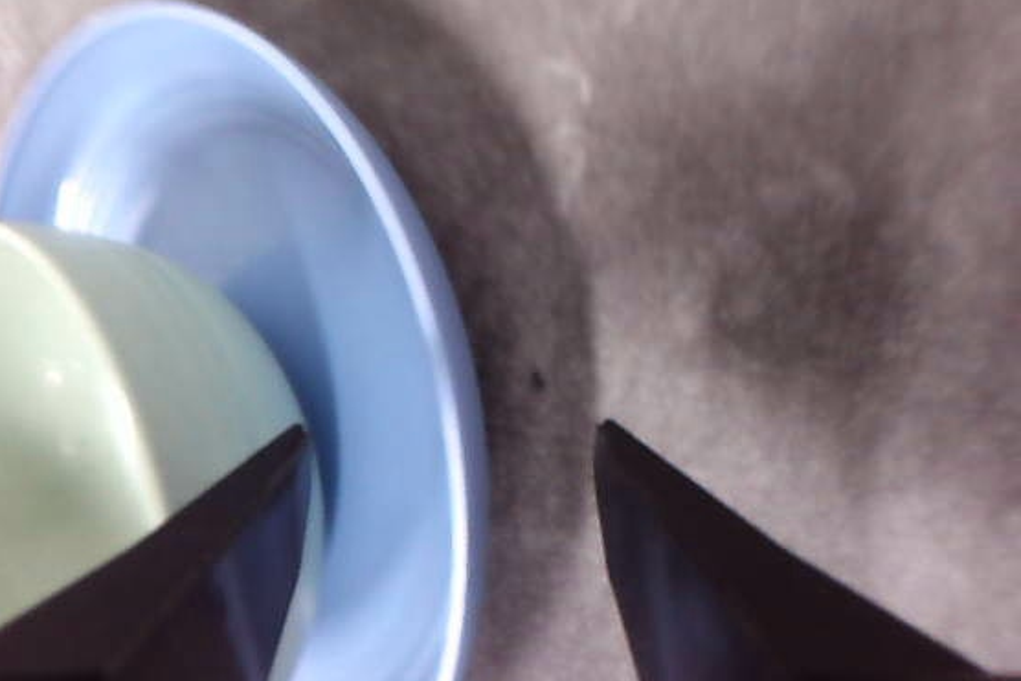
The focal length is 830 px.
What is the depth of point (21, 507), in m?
0.219
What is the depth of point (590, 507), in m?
0.154
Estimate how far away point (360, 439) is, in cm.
17.6
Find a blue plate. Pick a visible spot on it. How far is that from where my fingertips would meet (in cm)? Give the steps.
Where the fingertips would meet: at (454, 450), depth ≈ 12.3 cm
Blue plate: at (169, 134), depth ≈ 20.9 cm
Ahead = object depth - fingertip depth = 20.9 - 12.3 = 8.6 cm
Right of the fingertips ≈ -7.1 cm
Down from the fingertips ≈ -5.9 cm
Straight-line distance = √(ahead² + right² + down²) = √(8.6² + (-7.1)² + (-5.9)²) = 12.6 cm
